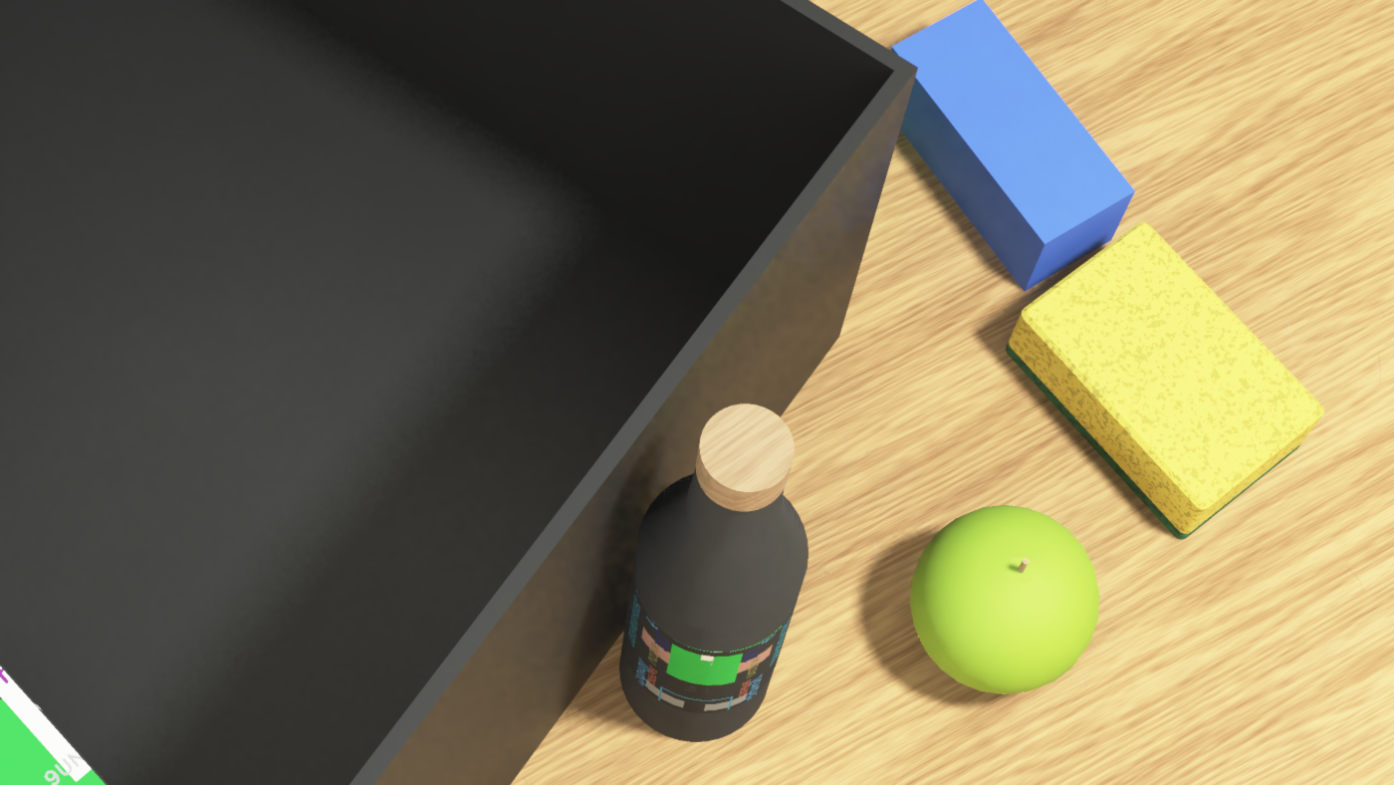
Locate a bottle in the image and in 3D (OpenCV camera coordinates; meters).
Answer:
(715, 582), at (0.006, 0.064, 0.857)

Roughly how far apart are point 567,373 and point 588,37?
148 millimetres

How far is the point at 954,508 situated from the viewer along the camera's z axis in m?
1.050

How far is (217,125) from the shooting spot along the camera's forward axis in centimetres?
109.3

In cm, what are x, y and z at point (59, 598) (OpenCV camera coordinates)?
(-25.1, 8.1, 100.4)

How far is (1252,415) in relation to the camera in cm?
103.4

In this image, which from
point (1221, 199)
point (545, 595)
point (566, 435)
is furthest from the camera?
point (1221, 199)

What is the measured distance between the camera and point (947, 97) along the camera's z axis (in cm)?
107.6

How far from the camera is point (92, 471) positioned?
3.366 ft

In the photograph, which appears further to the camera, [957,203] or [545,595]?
[957,203]

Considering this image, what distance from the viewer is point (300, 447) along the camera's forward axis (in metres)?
1.037

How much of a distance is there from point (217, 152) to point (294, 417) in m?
0.128

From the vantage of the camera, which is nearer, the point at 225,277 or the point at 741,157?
the point at 741,157

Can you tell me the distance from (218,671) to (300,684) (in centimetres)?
3.2

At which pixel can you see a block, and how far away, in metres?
(1009, 146), 1.068 metres

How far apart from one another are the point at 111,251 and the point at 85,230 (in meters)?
0.015

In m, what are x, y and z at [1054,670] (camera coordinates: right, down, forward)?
(0.137, 0.107, 0.980)

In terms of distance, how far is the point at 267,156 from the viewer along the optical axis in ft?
3.571

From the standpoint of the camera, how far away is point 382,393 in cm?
104.9
